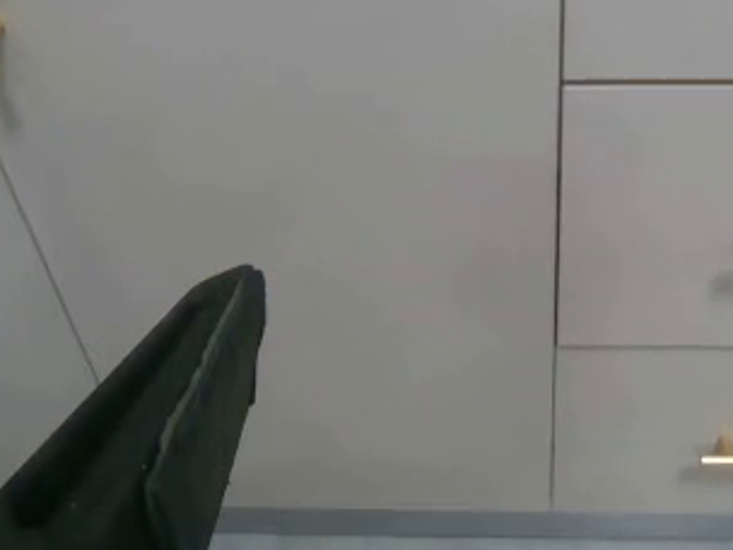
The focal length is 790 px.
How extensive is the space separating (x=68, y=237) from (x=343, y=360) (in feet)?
0.729

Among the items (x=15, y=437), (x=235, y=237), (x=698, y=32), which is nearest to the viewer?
(x=698, y=32)

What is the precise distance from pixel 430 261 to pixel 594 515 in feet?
1.237

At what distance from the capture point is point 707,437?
0.632 meters

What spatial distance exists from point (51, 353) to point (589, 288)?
1.487 ft

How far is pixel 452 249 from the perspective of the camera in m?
0.570

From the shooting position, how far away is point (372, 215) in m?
0.567

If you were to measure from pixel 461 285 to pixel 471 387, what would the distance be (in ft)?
0.338

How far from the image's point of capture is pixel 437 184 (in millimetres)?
542

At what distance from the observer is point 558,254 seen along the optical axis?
55.6 centimetres

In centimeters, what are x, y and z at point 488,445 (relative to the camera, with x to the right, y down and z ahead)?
(10.8, 14.9, 68.0)

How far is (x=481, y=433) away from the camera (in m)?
0.674

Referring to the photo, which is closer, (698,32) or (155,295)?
(698,32)

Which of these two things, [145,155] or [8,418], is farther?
[8,418]

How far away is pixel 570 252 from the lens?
0.550m

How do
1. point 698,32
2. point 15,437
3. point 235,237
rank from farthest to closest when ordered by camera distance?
point 15,437 > point 235,237 > point 698,32

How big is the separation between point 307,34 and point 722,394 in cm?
41.6

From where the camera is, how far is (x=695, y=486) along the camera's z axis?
2.203 feet

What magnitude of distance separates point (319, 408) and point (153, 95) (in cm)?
29.0

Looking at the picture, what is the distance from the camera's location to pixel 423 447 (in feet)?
2.289

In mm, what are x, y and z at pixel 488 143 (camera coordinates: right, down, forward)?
(81, -86, 517)

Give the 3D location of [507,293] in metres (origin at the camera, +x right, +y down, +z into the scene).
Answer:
(0.106, 0.014, 0.581)

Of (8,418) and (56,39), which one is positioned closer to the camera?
(56,39)
